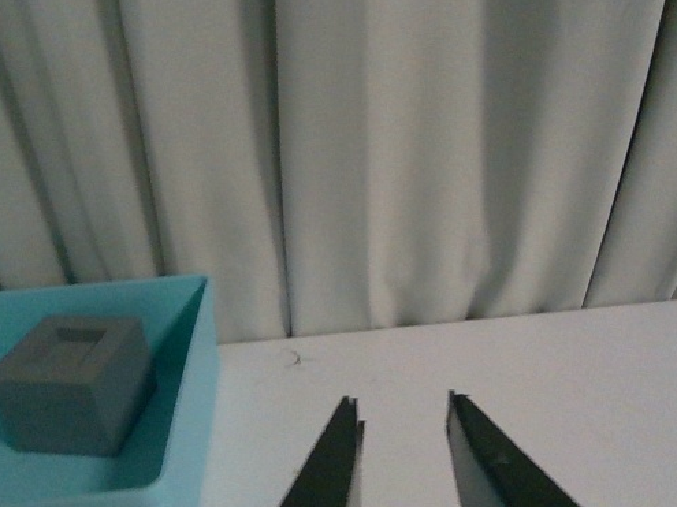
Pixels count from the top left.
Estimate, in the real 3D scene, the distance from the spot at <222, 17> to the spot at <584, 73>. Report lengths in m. 0.29m
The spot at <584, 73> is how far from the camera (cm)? 45cm
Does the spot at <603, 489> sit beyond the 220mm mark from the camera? yes
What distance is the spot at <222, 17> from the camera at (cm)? 43cm
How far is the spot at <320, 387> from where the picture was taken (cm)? 52cm
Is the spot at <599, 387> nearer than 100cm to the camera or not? yes
